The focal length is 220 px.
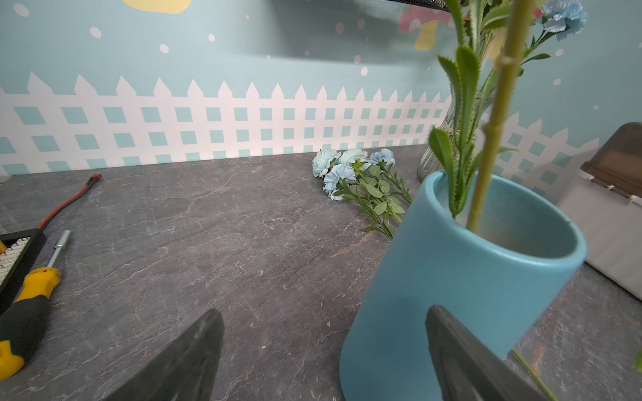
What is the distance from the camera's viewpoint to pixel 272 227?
15.15 inches

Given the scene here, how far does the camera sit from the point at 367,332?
0.162 metres

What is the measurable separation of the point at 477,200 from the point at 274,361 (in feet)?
0.796

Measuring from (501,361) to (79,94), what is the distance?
656 mm

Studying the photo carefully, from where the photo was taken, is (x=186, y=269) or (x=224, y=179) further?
(x=224, y=179)

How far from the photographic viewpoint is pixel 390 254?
0.142 metres

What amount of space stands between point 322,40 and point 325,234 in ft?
1.432

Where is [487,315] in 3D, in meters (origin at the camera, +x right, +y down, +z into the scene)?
(0.069, 0.048, 0.095)

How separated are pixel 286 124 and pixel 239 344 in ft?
1.606

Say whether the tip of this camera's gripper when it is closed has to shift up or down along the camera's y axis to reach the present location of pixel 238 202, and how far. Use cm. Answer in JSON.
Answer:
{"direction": "up", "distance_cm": 3.7}

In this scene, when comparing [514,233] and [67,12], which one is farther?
[67,12]

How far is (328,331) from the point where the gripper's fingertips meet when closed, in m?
0.197

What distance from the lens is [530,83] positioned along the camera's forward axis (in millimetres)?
623

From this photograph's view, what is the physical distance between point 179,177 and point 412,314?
0.495 m

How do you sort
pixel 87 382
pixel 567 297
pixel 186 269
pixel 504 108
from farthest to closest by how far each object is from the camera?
pixel 567 297
pixel 186 269
pixel 87 382
pixel 504 108

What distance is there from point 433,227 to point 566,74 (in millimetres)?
776

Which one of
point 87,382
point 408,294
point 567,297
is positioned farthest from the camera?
point 567,297

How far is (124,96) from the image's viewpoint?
0.443 meters

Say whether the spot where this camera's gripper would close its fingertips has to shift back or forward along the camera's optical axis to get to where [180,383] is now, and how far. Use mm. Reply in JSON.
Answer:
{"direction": "back", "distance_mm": 23}

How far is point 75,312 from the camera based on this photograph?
248 mm

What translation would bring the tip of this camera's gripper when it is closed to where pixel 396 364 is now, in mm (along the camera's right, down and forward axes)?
(45, 48, 43)

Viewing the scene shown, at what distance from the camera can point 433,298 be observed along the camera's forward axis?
4.25 inches

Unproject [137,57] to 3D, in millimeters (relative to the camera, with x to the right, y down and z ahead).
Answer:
(-352, -243, 422)

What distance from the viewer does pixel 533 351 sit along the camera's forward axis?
10.81 inches

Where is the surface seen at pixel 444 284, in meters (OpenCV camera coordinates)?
(0.055, 0.039, 0.103)

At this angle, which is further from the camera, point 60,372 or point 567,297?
point 567,297

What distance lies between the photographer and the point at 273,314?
271 millimetres
